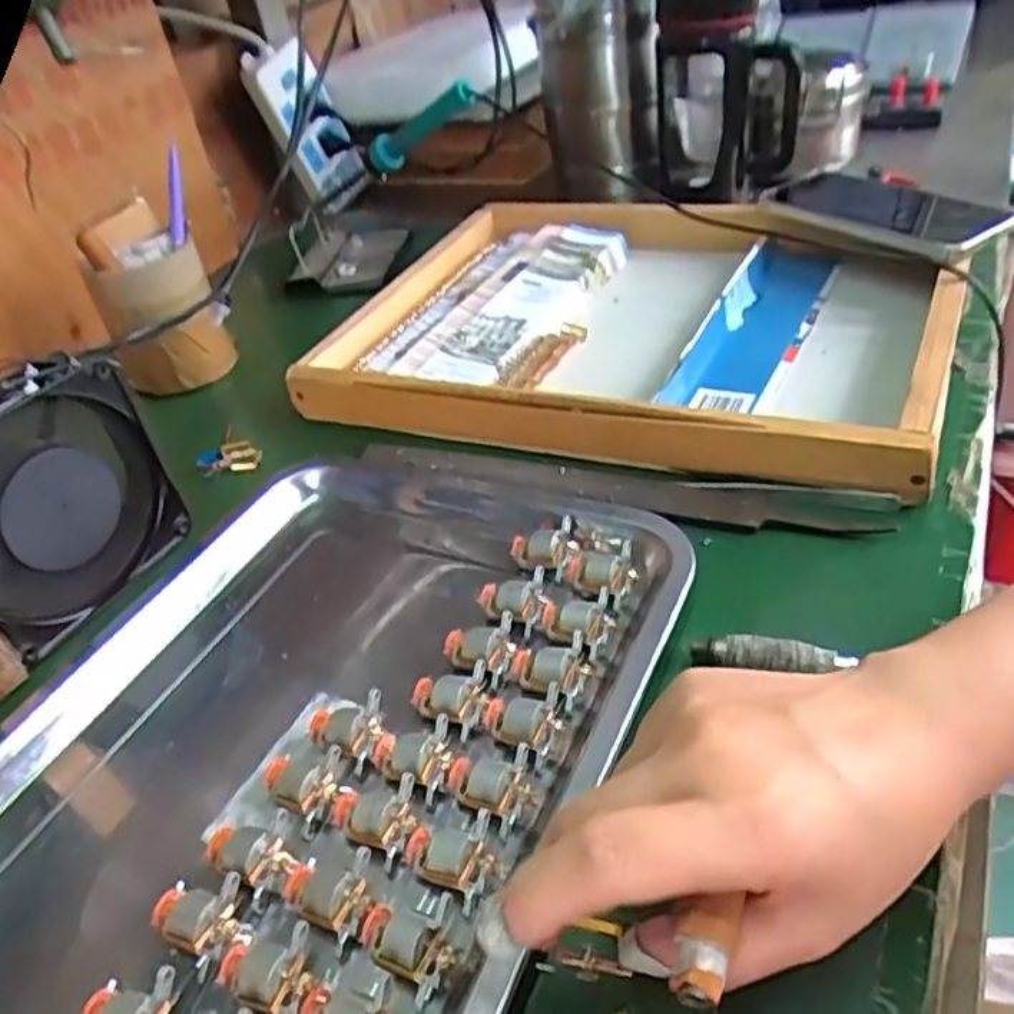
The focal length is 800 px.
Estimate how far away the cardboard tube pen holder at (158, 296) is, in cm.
61.3
